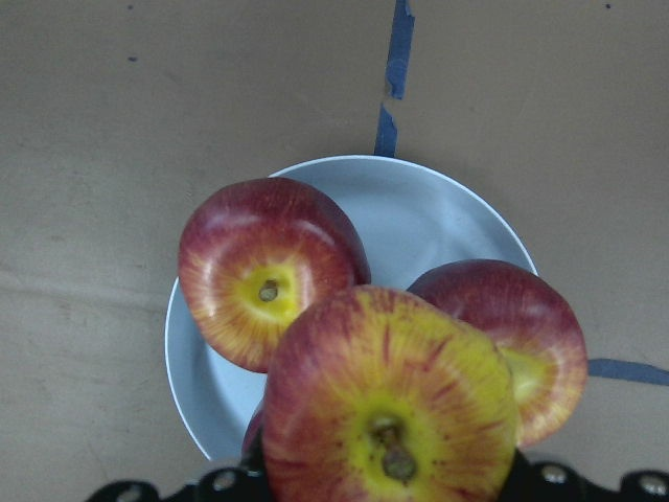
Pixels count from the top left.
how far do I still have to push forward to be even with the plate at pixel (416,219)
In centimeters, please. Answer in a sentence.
In the pointing direction, the distance still to close between the jaws and the plate at pixel (416,219) is 8 centimeters.

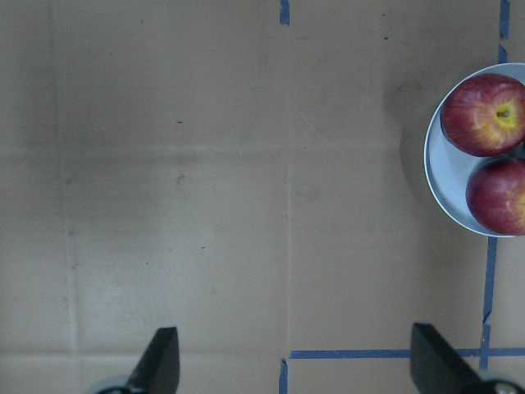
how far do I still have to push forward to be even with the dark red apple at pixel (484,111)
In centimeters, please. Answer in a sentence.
In the pointing direction, the distance still to close between the jaws and the dark red apple at pixel (484,111) is 20 centimeters.

